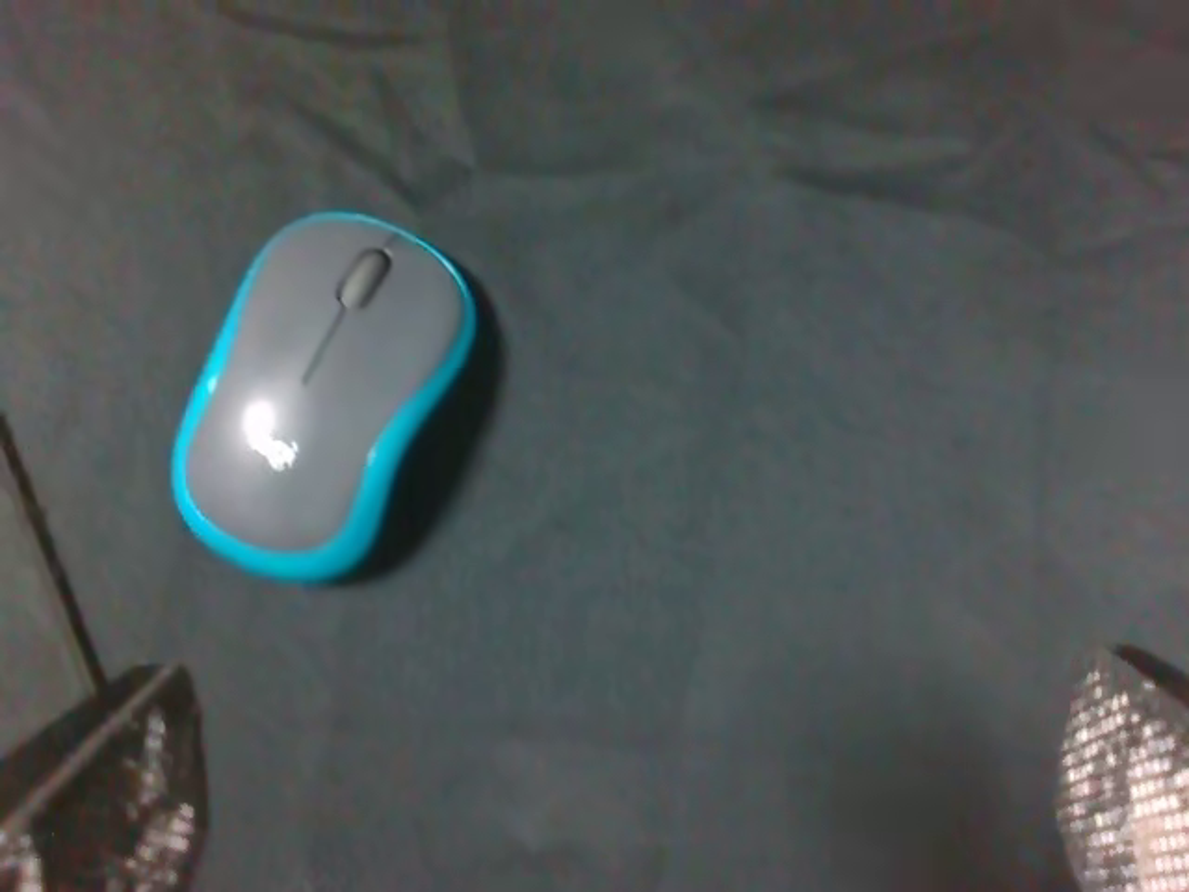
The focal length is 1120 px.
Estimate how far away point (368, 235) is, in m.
0.305
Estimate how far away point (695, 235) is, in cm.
33.0
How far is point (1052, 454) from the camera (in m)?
0.328
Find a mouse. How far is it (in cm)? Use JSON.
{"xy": [344, 339], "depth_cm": 28.5}
